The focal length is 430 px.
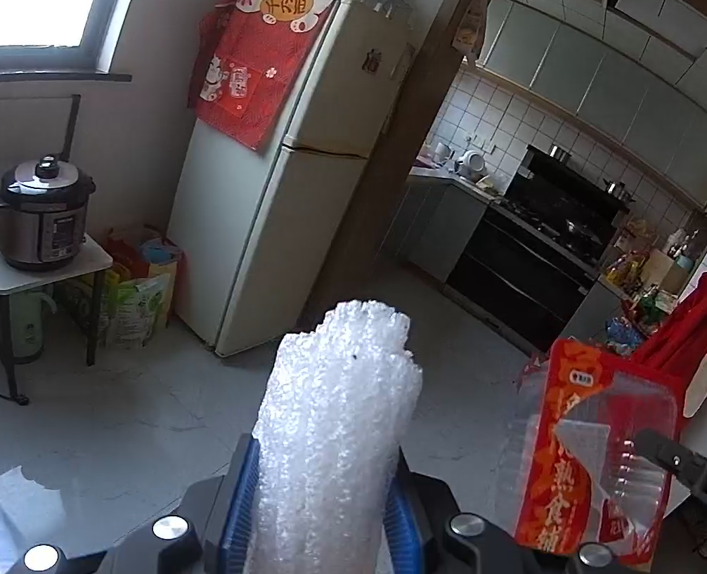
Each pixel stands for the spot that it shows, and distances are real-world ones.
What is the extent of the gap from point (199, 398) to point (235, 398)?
13.6 centimetres

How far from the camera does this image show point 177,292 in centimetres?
163.9

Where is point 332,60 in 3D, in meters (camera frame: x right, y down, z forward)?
(-0.047, -0.663, 1.140)

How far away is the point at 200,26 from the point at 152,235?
854 millimetres

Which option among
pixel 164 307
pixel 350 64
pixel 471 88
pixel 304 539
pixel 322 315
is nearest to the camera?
pixel 304 539

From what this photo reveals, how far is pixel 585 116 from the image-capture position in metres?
2.60

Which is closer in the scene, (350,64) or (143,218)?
(350,64)

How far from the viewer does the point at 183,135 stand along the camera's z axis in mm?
1559

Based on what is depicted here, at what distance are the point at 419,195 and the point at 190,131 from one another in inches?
58.06

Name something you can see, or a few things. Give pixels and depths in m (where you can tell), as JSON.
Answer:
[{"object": "pressure cooker", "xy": [43, 213], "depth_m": 0.857}, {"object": "fridge", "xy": [288, 184], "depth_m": 1.322}, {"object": "white foam net sleeve", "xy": [336, 451]}]

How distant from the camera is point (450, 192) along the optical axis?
297.0cm

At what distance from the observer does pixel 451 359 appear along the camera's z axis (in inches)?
93.95

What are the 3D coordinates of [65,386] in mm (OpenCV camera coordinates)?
(-937, 300, 1155)

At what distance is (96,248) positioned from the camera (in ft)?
3.76

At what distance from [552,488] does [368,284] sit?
2.58 m

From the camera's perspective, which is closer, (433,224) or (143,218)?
(143,218)

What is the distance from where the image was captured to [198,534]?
71 millimetres

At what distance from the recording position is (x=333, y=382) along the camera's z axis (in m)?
0.11
